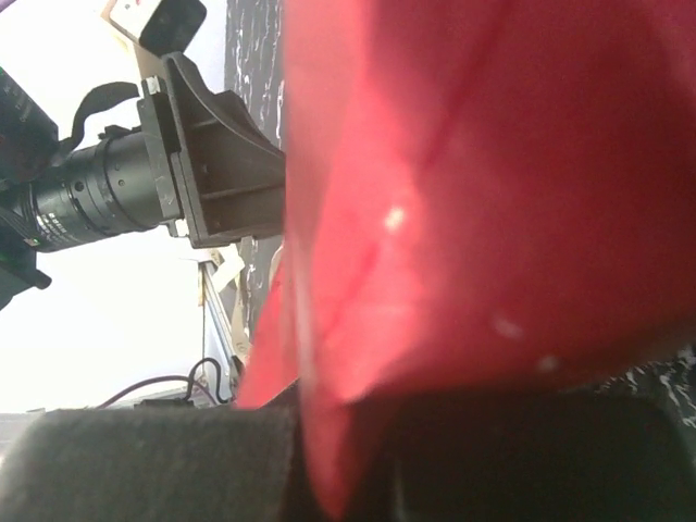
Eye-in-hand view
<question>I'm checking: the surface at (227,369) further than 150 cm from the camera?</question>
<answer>no</answer>
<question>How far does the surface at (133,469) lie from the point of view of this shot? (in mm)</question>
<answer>It's roughly 31 mm from the lens.</answer>
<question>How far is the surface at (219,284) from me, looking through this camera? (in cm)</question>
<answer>Somewhere near 71.3 cm.</answer>
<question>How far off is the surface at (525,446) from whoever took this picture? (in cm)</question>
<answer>Looks like 3.1 cm.</answer>
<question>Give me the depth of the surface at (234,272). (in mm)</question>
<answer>631 mm or so.</answer>
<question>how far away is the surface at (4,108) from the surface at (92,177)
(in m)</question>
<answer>Estimated: 0.050 m.</answer>
